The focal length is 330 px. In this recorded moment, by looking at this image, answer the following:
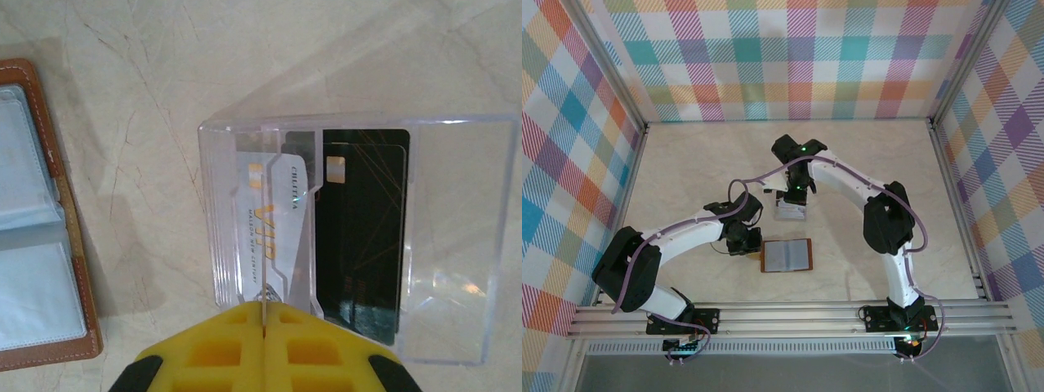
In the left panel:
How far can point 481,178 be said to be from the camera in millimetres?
184

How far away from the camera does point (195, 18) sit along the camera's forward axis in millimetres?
156

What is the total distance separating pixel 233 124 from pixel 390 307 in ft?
0.365

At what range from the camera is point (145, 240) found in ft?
0.596

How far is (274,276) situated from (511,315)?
0.166m

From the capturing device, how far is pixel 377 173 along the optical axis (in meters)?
0.126

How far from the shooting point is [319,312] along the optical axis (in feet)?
0.486

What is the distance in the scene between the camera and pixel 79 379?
20.1 cm

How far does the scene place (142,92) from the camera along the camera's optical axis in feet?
0.535

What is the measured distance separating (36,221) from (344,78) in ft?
0.568

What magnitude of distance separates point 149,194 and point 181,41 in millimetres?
79

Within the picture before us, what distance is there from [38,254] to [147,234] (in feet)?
0.178

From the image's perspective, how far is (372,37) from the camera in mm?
163

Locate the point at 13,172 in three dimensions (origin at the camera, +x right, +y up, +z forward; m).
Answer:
(-0.120, 0.011, 0.158)

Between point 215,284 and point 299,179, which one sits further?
point 215,284

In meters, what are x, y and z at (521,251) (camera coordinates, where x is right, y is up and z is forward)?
(0.156, -0.034, 0.197)

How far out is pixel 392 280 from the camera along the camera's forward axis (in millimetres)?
132

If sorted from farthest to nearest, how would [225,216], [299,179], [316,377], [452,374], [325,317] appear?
[452,374]
[225,216]
[325,317]
[299,179]
[316,377]

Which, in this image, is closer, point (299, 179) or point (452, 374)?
point (299, 179)

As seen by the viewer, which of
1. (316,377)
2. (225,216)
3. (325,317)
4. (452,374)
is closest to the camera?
(316,377)

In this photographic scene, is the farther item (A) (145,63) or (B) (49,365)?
(B) (49,365)

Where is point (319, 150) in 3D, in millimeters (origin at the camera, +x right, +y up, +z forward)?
(22, 17, 126)

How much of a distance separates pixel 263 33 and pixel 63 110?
0.106 metres
